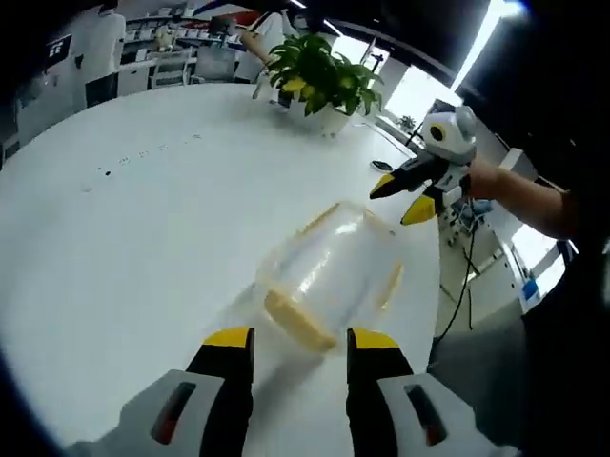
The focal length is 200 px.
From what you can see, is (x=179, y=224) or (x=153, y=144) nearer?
(x=179, y=224)

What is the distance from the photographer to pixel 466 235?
122.60 inches

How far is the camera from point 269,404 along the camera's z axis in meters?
0.137

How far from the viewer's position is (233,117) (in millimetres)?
493

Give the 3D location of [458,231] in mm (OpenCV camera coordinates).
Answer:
(3011, -68, 3040)

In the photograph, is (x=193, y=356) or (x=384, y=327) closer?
(x=193, y=356)

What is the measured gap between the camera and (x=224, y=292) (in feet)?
0.639

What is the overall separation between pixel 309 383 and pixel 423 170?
31.5 cm

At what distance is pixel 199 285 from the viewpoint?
7.39 inches

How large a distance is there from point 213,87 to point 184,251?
91.0 cm

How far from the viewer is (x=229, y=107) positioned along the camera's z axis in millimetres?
543

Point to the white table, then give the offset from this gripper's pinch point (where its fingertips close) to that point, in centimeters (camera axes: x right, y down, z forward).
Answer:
(133,238), offset (-20.0, -4.7, 5.5)

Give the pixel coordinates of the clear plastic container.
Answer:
[334, 271]

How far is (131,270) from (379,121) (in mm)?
4094

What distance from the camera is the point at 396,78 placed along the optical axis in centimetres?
361.8

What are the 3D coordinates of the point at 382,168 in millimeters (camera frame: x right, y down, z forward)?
(282, -238, 646)

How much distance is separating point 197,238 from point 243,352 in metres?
0.181

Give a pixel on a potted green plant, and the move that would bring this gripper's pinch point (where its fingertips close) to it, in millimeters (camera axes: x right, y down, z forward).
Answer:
(319, 71), offset (50, -511, 304)

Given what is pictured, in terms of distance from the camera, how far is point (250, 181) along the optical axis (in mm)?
326

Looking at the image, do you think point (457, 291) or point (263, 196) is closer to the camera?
point (263, 196)
